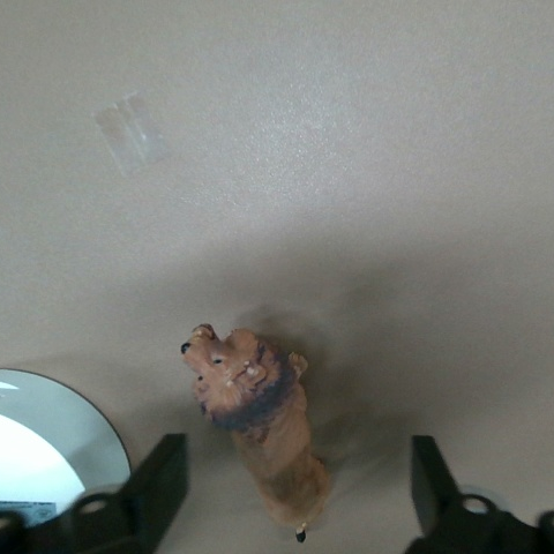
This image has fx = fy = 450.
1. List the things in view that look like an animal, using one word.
Lion
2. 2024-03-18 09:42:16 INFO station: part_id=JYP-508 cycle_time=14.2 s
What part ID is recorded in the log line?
JYP-508
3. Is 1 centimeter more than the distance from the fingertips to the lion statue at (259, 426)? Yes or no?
no
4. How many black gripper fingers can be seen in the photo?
Two fingers
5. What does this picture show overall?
A brown lion figurine is on a plain pale surface between two black gripper fingers, with part of a round, shiny, light-coloured object at the left and a clear, tape-like strip at the upper left.
